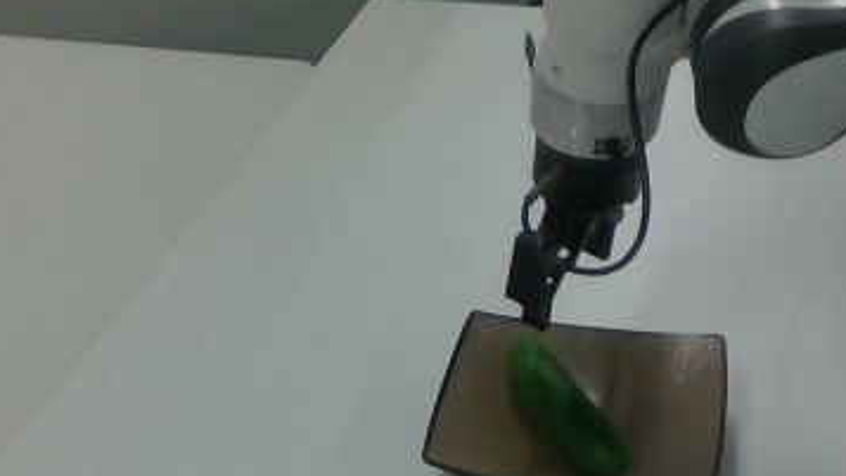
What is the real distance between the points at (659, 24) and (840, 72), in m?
0.12
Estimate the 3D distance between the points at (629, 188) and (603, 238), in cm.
12.0
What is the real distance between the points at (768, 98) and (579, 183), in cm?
18.7
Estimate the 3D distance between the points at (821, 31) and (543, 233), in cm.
26.0
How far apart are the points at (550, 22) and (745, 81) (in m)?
0.14
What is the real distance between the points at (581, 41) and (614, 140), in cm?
8.1
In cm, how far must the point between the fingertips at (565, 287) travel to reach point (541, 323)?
4.9
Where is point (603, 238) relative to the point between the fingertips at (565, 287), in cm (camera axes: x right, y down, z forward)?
3.0, -3.9, 0.3
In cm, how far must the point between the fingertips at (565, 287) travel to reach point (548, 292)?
7.3
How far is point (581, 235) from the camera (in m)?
1.04
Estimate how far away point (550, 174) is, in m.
1.00
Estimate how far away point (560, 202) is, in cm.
101.4
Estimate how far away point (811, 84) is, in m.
0.82
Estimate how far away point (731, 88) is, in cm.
83.5
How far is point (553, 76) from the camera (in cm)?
93.8
